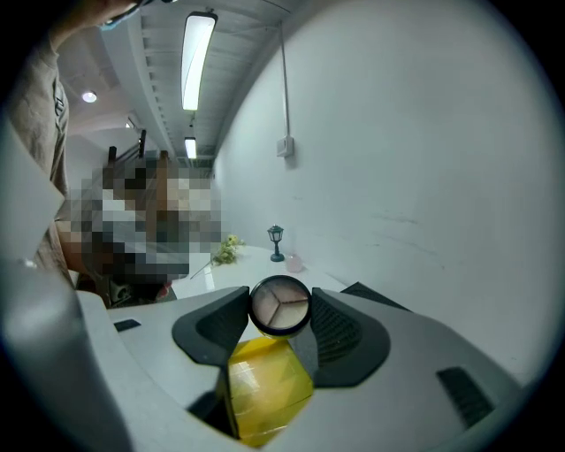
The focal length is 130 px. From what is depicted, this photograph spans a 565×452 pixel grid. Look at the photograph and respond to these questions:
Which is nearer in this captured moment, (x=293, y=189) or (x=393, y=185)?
(x=393, y=185)

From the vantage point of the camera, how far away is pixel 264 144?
2.737 feet

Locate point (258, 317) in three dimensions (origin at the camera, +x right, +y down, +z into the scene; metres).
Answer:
(-0.019, 0.072, 0.093)

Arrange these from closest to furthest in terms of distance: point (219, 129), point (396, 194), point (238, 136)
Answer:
point (396, 194) → point (238, 136) → point (219, 129)

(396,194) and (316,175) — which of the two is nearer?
(396,194)

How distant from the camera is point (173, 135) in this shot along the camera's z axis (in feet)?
6.660

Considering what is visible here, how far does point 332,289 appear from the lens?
435mm

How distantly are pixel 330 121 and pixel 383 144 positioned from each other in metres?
0.227

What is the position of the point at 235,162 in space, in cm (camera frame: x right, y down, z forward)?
(-57.0, -77.0, 147.4)

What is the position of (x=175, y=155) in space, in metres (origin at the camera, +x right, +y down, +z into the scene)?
(-2.772, -1.811, 2.655)

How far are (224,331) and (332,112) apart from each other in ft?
2.026

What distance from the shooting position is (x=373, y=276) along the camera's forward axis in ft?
1.183

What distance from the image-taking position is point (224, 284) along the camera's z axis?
1.591ft

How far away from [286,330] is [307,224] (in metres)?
0.531

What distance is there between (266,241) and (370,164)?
813mm

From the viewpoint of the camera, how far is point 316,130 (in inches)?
18.22

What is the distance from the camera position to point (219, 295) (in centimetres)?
8.2

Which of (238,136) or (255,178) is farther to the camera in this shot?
(238,136)

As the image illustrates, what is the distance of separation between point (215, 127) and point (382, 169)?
3049 mm

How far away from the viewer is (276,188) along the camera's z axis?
78.2 cm

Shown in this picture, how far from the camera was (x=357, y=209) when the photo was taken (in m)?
0.389

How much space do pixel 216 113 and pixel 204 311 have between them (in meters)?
2.804

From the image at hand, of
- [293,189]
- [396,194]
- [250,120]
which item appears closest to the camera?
[396,194]
